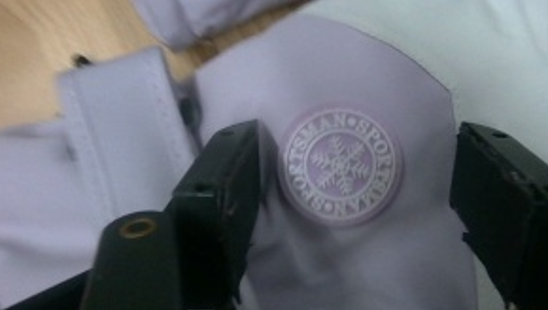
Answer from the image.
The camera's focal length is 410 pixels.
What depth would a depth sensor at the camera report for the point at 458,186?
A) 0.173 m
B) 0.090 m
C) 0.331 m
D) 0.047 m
B)
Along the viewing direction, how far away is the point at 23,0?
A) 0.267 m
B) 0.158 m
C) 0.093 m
B)
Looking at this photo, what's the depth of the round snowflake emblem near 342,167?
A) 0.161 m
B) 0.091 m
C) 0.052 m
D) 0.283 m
B)
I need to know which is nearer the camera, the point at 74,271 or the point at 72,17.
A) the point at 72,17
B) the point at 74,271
B)
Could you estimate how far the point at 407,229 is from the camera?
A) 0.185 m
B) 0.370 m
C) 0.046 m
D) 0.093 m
D)
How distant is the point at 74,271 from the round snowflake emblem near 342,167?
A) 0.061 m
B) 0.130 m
A)
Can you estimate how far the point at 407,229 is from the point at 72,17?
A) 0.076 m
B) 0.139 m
B)
